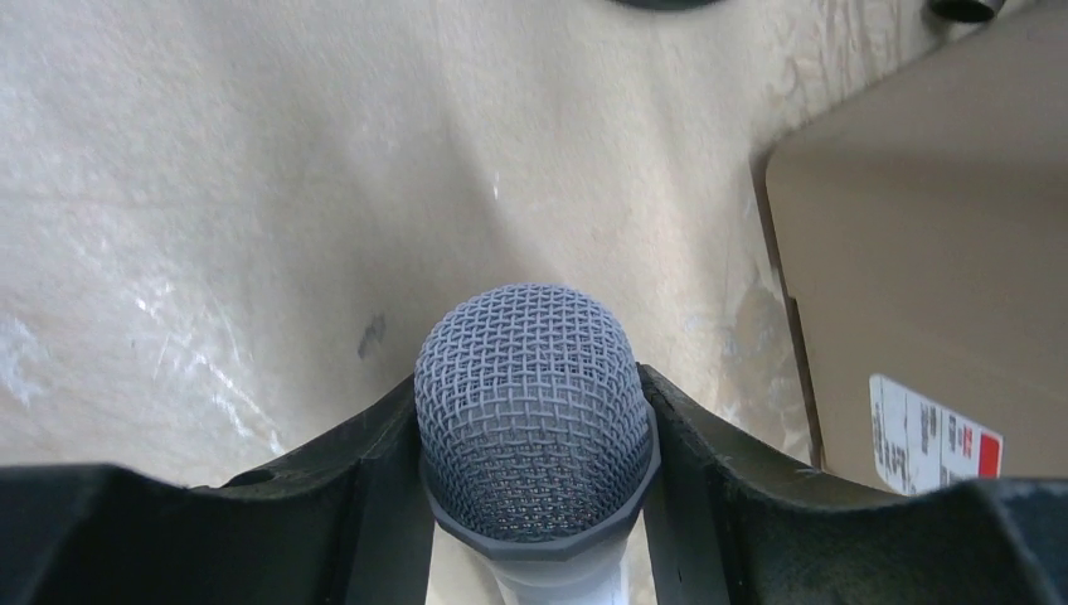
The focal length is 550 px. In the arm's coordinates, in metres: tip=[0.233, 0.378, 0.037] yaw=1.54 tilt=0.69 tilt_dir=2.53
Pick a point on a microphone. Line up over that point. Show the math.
Microphone: pixel (539, 463)
Spot straight below the gripper: (537, 406)
Gap right in the picture ≈ -0.018 m
Gap up in the picture ≈ 0.009 m (as if seen from straight overhead; perspective puts the point's pixel below the landing spot)
Picture right, in the arm's axes = (cos(yaw), sin(yaw)) = (cos(1.54), sin(1.54)) = (0.031, 1.000)
Picture up, in the arm's axes = (-sin(yaw), cos(yaw)) = (-1.000, 0.031)
Move = gap right * picture right + gap up * picture up = -0.018 * (0.031, 1.000) + 0.009 * (-1.000, 0.031) = (-0.010, -0.018) m
Target = tip + move = (0.233, 0.378) + (-0.010, -0.018) = (0.223, 0.360) m
Distance to move = sqrt((-0.010)^2 + (-0.018)^2) = 0.021 m
Lined up before moving (within 0.02 m)? 0.021 >= 0.02, so no
